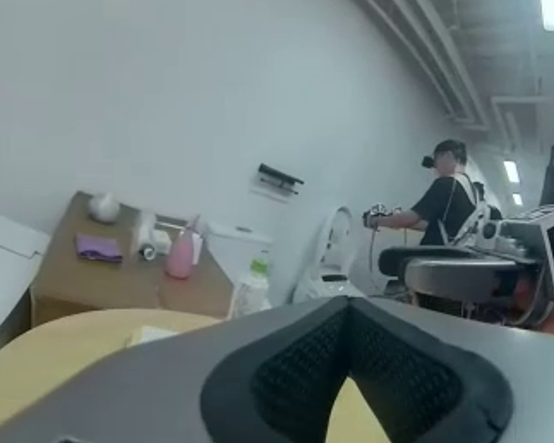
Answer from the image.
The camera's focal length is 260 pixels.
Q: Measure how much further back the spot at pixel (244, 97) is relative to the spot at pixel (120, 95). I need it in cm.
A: It's 27 centimeters deeper.
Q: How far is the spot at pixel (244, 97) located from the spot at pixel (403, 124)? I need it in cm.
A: 157 centimeters or so.
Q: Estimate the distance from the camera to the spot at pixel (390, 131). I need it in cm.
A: 200 centimeters.
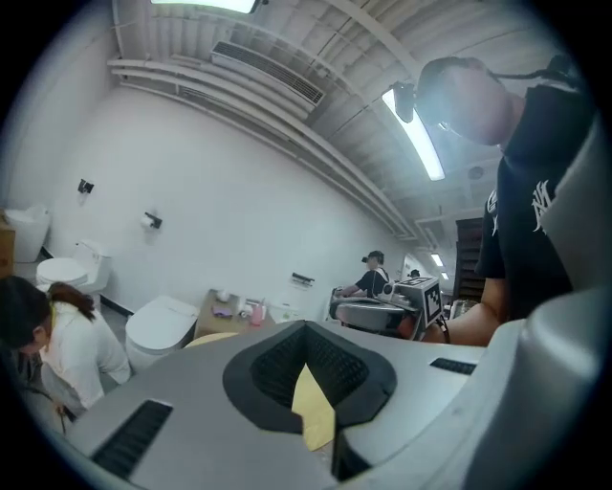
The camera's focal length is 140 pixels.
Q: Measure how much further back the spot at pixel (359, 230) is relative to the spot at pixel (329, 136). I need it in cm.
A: It's 72 centimeters deeper.
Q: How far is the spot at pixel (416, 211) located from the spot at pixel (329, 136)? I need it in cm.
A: 217 centimeters or so.
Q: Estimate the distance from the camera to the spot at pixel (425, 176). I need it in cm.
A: 140 centimeters.
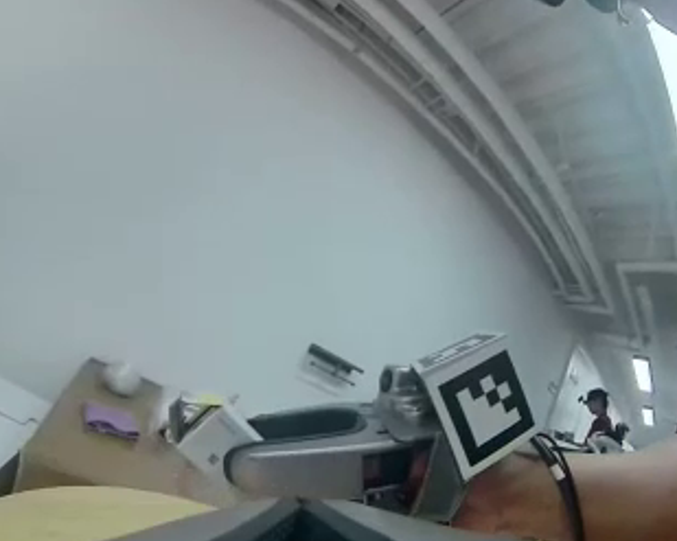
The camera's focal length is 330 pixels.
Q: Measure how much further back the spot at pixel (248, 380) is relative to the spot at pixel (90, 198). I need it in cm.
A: It's 29 centimeters deeper.
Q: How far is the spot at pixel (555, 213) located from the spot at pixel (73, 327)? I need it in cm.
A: 275 centimeters or so.
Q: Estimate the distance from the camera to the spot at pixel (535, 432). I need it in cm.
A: 17 centimeters.
